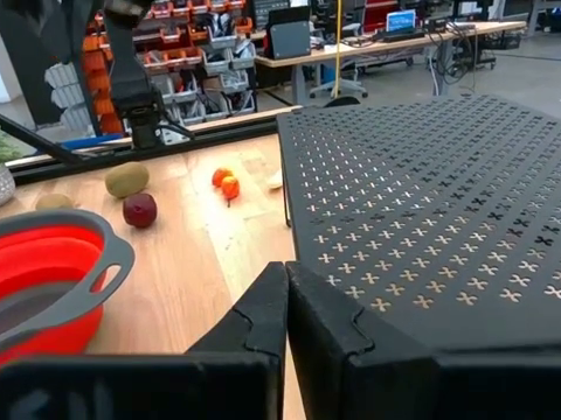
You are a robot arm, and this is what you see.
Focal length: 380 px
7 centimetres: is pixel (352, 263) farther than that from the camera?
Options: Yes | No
Yes
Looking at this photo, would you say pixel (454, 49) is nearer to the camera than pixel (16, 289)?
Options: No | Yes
No
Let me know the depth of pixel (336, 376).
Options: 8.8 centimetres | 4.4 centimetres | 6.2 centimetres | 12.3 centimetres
6.2 centimetres
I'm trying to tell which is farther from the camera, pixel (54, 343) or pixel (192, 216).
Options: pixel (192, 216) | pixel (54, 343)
pixel (192, 216)
